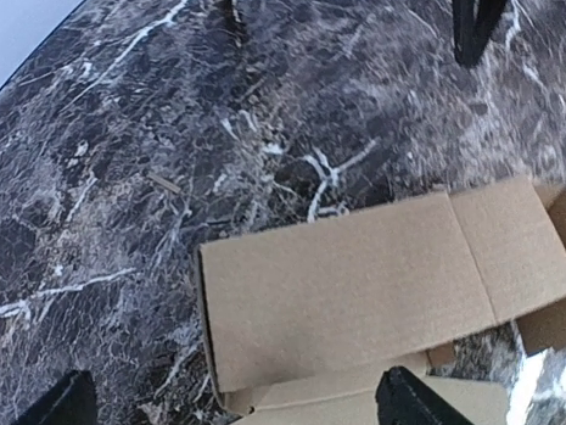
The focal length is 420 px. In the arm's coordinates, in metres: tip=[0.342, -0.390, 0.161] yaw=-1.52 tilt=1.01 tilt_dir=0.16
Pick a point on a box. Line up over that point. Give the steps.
Box: at (321, 305)
Where the gripper would land: (286, 407)
Offset right in the image: about 0.022 m
Offset up in the image: about 0.033 m
Image right, in the arm's axes = (cos(yaw), sin(yaw)) = (cos(-1.52), sin(-1.52)) = (0.051, -0.999)
Image up, in the arm's axes = (-sin(yaw), cos(yaw)) = (0.999, 0.051)
Move = offset right * image right + offset up * image up = 0.022 * (0.051, -0.999) + 0.033 * (0.999, 0.051) = (0.034, -0.020) m
Goal = tip + move = (0.342, -0.390) + (0.034, -0.020) = (0.376, -0.410) m
Distance to move = sqrt(0.034^2 + (-0.020)^2) = 0.039 m
Lined up already (within 0.02 m)? 0.039 >= 0.02, so no
